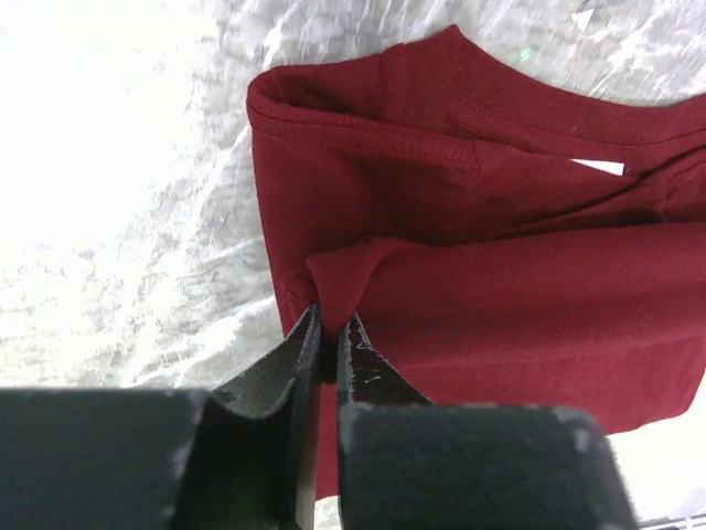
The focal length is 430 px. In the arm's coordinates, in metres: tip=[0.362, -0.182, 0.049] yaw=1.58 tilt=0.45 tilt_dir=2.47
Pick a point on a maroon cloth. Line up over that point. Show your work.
Maroon cloth: at (463, 276)
Where the gripper would land: (326, 300)
Error right in the image ~ 0.054 m
Error up in the image ~ 0.004 m
Image right, in the arm's axes = (cos(yaw), sin(yaw)) = (cos(1.58), sin(1.58)) = (-0.009, 1.000)
Image up, in the arm's axes = (-sin(yaw), cos(yaw)) = (-1.000, -0.009)
Move = error right * image right + error up * image up = 0.054 * (-0.009, 1.000) + 0.004 * (-1.000, -0.009) = (-0.004, 0.054) m
New position = tip + move = (0.362, -0.182) + (-0.004, 0.054) = (0.358, -0.128) m
Length of the move = sqrt((-0.004)**2 + 0.054**2) = 0.054 m
Lined up to begin with (within 0.02 m)? 0.054 >= 0.02, so no
